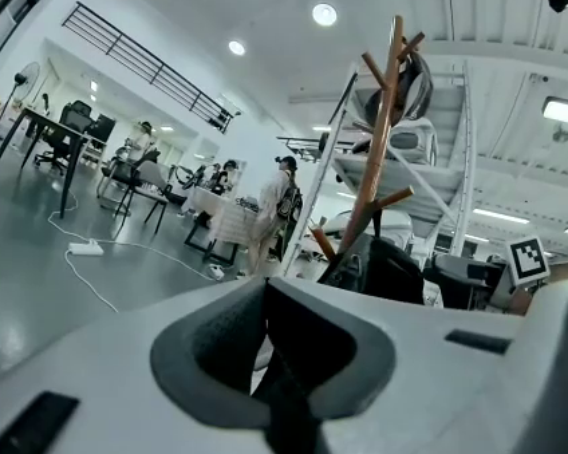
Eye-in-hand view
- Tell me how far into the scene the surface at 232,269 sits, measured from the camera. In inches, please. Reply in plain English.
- Looking through the camera, the surface at 232,269 is about 92.1 in away.
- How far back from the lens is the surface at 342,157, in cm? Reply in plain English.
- The surface at 342,157 has a depth from the camera of 87.5 cm.
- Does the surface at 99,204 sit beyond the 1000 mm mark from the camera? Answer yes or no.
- Yes
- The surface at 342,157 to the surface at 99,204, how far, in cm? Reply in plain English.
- A string stretched from the surface at 342,157 to the surface at 99,204 would measure 273.7 cm.
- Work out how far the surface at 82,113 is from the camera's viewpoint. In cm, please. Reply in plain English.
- The surface at 82,113 lies at roughly 168.5 cm from the camera.
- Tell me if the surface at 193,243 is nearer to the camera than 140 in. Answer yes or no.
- Yes
